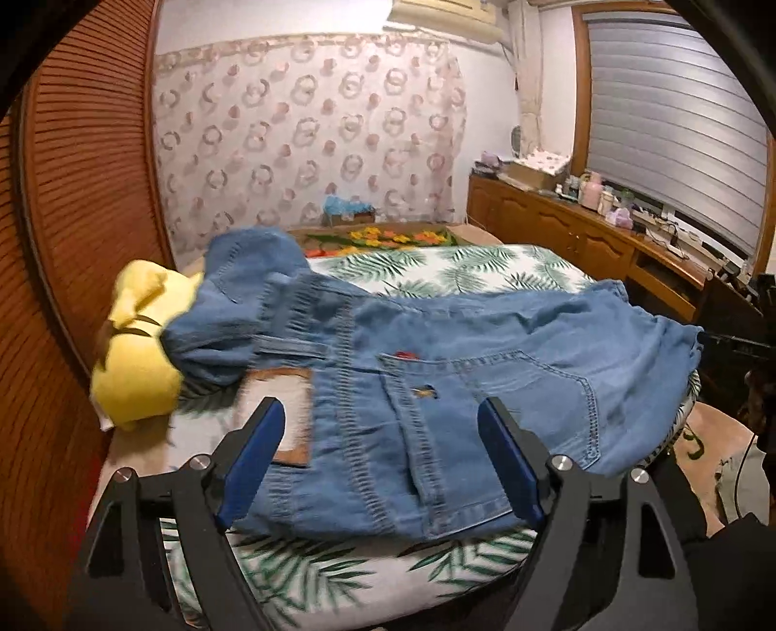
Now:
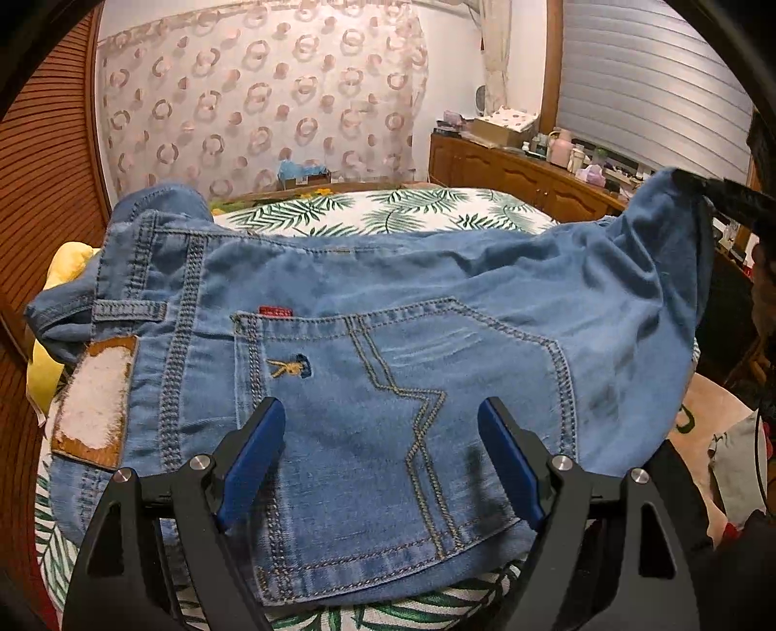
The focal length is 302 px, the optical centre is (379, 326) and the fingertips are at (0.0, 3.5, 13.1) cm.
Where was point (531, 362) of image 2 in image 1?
[571, 392]
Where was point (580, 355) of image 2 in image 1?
[601, 386]
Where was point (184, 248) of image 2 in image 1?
[337, 304]
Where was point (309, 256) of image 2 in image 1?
[420, 314]
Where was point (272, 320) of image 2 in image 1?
[405, 361]
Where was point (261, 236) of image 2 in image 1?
[386, 296]
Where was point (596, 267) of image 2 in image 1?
[615, 323]
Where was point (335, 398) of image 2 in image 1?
[455, 411]
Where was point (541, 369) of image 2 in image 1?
[577, 396]
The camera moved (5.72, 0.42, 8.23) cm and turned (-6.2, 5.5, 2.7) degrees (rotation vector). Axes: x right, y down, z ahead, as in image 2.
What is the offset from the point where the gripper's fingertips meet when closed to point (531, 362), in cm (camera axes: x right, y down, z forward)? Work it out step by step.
In image 1: (571, 392)
Lens distortion: too large to triangulate
Depth ~ 14.3 cm
Right of the camera ~ 8.0 cm
Down from the camera ~ 1.9 cm
Offset = (right, down, depth) - fingertips = (8.0, 1.9, 14.3) - (0.0, 3.5, 13.1) = (8.0, -1.6, 1.2) cm
If I closed now, would that point be between the fingertips? no
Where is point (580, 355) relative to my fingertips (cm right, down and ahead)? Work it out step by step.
In image 1: (601, 386)
Lens distortion: too large to triangulate
Depth ~ 13.9 cm
Right of the camera ~ 11.1 cm
Down from the camera ~ 1.6 cm
Offset = (right, down, depth) - fingertips = (11.1, 1.6, 13.9) - (0.0, 3.5, 13.1) = (11.1, -1.9, 0.8) cm
If I closed now, would that point be between the fingertips? no
